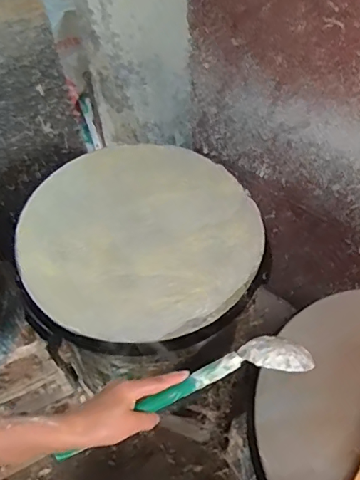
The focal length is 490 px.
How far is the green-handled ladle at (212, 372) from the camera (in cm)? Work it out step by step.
Opposite edges: (54, 455), (314, 361)
Physical size ~ 33.5 cm
Size in pixels = sqrt((314 - 54)**2 + (455 - 361)**2) = 276 px
Distance = focal length * physical size / size in pixels = 490 * 33.5 / 276 = 59.5 cm
